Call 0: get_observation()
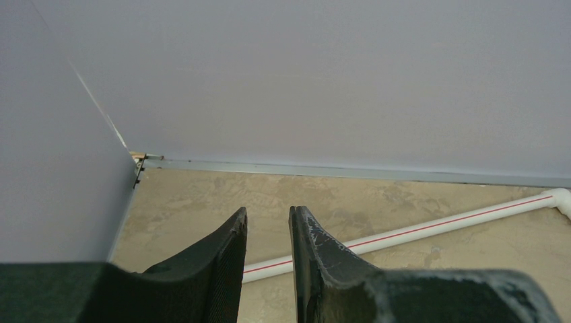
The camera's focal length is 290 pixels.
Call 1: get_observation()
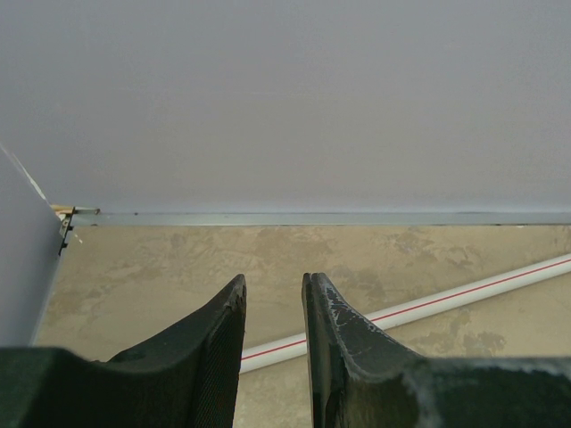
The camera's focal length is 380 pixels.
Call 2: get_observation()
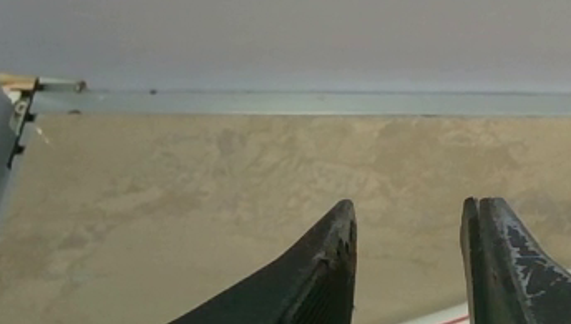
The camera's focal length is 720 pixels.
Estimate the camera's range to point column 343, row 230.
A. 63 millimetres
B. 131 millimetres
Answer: B. 131 millimetres
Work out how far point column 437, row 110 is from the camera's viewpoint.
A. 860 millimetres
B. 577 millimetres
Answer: B. 577 millimetres
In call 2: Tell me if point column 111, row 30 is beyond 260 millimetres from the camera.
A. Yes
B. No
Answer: A. Yes
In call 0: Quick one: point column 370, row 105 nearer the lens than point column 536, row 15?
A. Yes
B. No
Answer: B. No
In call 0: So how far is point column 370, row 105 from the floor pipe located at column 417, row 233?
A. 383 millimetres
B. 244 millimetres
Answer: B. 244 millimetres
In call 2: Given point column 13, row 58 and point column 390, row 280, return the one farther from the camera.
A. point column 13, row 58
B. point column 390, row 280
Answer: A. point column 13, row 58
